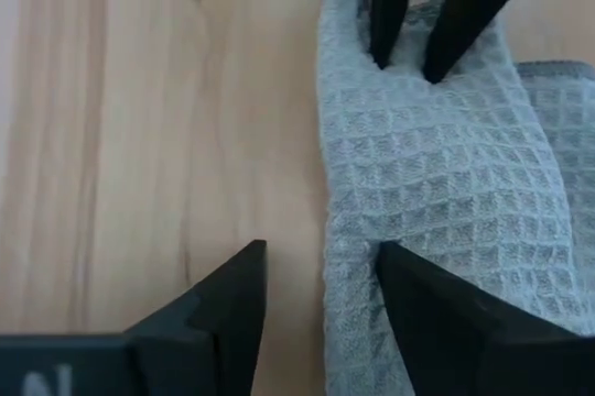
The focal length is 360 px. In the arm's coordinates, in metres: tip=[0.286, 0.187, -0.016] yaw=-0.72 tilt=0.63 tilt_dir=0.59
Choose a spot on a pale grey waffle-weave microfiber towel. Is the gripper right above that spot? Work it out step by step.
Pale grey waffle-weave microfiber towel: at (488, 164)
Spot straight below the gripper: (332, 259)
Gap right in the picture ≈ 0.044 m
Gap up in the picture ≈ 0.028 m
Picture right, in the arm's axes = (cos(yaw), sin(yaw)) = (cos(-0.72), sin(-0.72)) = (0.752, -0.659)
Picture up, in the arm's axes = (-sin(yaw), cos(yaw)) = (0.659, 0.752)
Move = gap right × picture right + gap up × picture up = 0.044 × (0.752, -0.659) + 0.028 × (0.659, 0.752) = (0.052, -0.008) m
New position = tip + move = (0.286, 0.187) + (0.052, -0.008) = (0.338, 0.179) m
Distance to move = √(0.052² + (-0.008)²) = 0.053 m
Lined up (within 0.02 m)? 0.053 ≥ 0.02, so no
